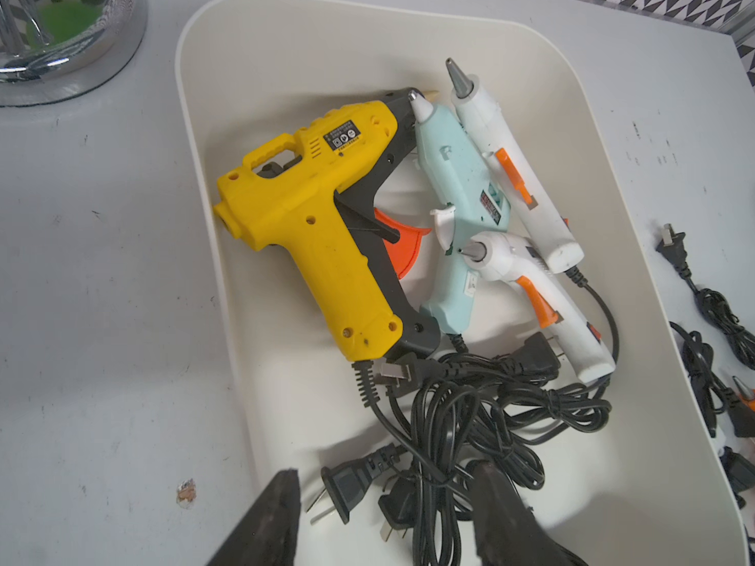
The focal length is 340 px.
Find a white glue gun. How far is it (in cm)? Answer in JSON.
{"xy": [499, 255], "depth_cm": 21.2}
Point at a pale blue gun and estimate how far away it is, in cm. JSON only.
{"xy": [475, 210], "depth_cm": 23.1}
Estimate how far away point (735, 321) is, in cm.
35.7
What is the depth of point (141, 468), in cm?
17.6
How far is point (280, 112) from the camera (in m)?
0.233
